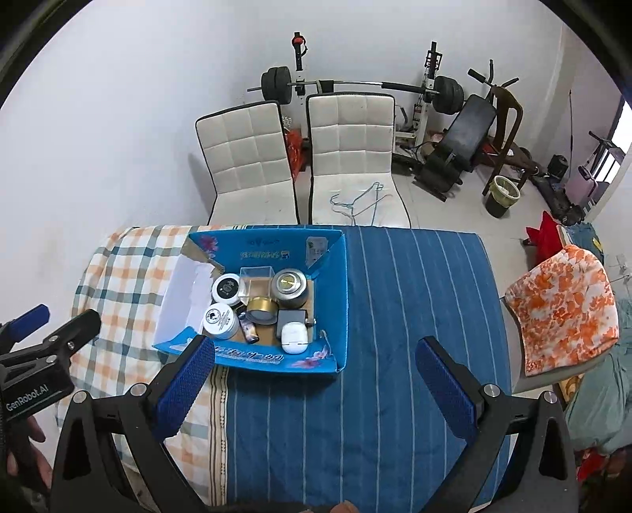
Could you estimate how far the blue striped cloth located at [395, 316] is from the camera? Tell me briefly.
About 46 centimeters.
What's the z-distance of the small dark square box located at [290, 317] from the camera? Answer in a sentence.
I'd say 44 centimeters.
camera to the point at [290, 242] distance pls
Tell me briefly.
About 46 centimeters from the camera.
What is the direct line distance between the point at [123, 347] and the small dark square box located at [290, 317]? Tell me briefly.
~45 centimeters
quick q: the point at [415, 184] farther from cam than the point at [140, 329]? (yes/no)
Yes.
